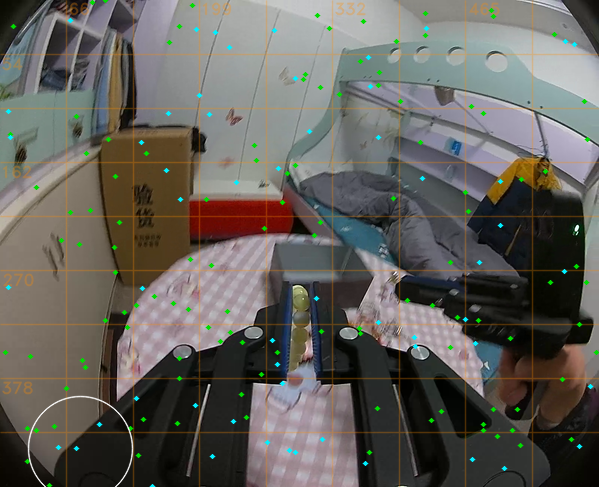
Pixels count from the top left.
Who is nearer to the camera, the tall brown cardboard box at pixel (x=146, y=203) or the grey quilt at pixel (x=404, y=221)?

The tall brown cardboard box

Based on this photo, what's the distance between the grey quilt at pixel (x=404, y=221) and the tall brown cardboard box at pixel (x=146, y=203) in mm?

Roughly 1291 millimetres

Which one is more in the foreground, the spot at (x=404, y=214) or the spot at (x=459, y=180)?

The spot at (x=404, y=214)

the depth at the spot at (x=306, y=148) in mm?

Roughly 1844 millimetres

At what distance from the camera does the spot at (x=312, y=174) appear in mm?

Roughly 1818 millimetres

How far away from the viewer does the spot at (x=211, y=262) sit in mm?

Roughly 385 millimetres

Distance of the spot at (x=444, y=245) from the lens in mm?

Roughly 1176 millimetres

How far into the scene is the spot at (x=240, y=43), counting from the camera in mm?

Roughly 1198 millimetres

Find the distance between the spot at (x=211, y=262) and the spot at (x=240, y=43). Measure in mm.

Roughly 1631 millimetres

